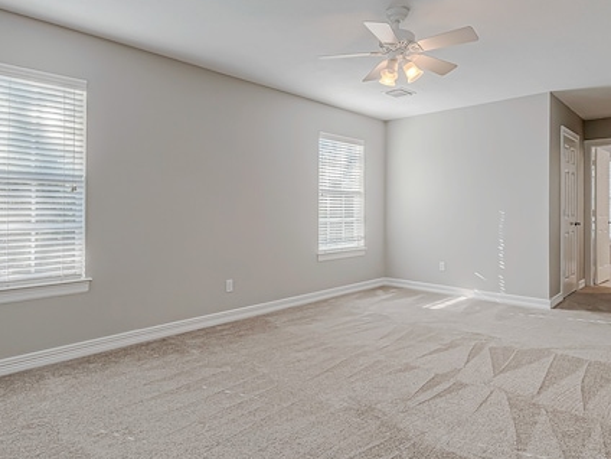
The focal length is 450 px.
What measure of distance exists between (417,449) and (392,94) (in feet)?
10.5

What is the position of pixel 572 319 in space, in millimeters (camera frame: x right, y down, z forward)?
(2861, 954, 4972)

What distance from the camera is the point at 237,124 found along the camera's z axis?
4705mm

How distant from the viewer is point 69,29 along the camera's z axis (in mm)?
3383

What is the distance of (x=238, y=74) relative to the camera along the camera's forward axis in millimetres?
4538

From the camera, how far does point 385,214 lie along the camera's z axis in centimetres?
699

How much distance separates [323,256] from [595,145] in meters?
4.58

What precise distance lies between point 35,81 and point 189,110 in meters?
1.36

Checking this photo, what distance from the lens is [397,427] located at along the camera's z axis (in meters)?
2.50

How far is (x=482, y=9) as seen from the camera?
307 centimetres

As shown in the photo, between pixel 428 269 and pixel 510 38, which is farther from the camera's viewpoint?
pixel 428 269

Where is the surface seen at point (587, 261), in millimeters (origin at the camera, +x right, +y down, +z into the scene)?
(4359, 486, 7144)

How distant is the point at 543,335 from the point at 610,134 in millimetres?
4069

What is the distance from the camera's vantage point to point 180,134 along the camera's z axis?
4.17 m

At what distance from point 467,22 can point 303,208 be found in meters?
2.91

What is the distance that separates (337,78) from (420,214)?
2.70m

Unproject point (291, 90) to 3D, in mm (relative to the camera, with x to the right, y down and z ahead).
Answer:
(-167, -1640, 5157)

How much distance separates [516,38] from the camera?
3607mm

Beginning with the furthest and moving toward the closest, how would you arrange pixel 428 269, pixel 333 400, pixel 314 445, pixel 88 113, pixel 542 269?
pixel 428 269
pixel 542 269
pixel 88 113
pixel 333 400
pixel 314 445

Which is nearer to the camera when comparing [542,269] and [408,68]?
[408,68]

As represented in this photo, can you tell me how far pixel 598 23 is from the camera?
334cm

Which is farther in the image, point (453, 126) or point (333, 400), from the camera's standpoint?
point (453, 126)

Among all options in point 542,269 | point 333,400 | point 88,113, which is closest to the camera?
point 333,400
